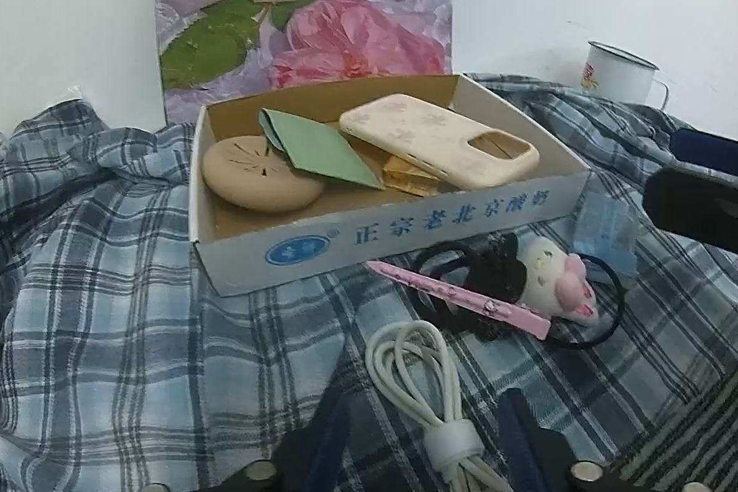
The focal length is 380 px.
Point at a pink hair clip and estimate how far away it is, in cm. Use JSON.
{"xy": [462, 299], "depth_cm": 16.4}
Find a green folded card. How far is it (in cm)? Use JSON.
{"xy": [324, 152], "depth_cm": 23.3}
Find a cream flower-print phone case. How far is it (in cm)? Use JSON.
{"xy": [443, 139], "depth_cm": 24.4}
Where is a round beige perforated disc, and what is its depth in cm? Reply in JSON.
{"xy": [259, 177], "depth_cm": 19.5}
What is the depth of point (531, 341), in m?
0.179
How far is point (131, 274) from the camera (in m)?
0.181
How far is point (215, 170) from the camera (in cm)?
18.7
